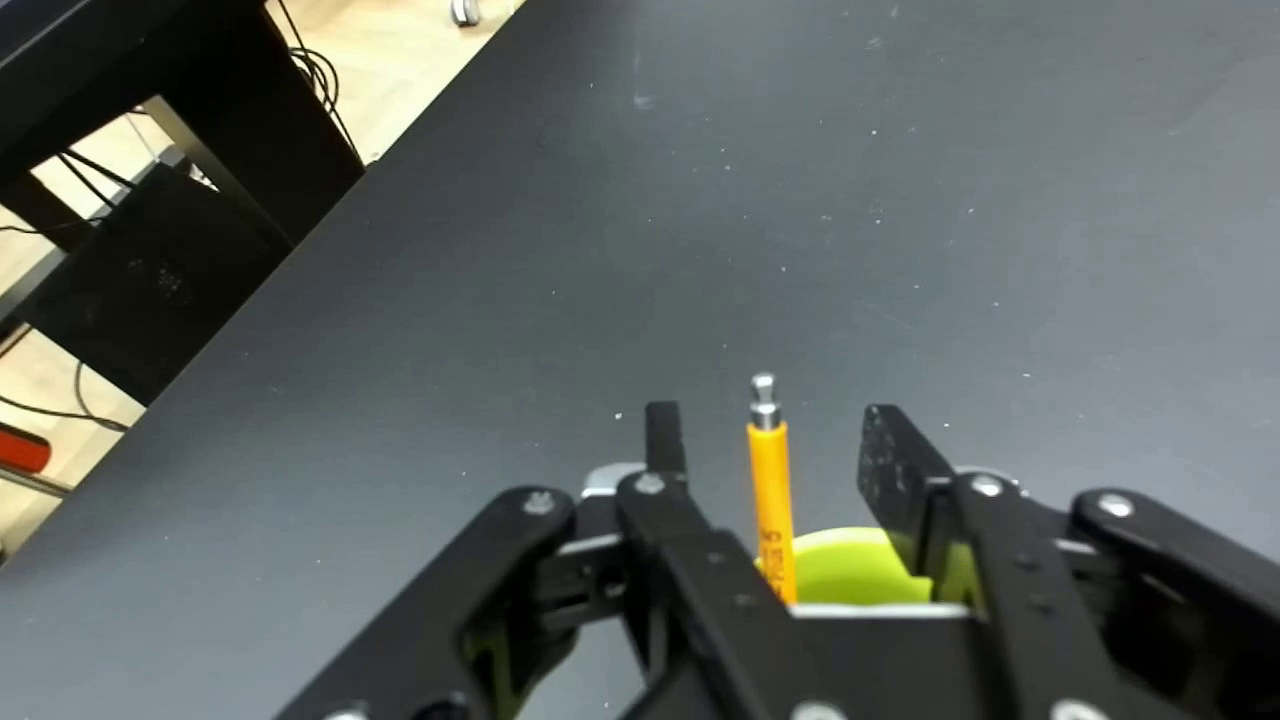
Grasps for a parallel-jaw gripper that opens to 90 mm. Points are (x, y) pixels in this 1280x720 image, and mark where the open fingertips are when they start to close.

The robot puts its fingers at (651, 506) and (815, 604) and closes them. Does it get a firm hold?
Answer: No

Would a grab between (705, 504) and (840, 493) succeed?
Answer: Yes

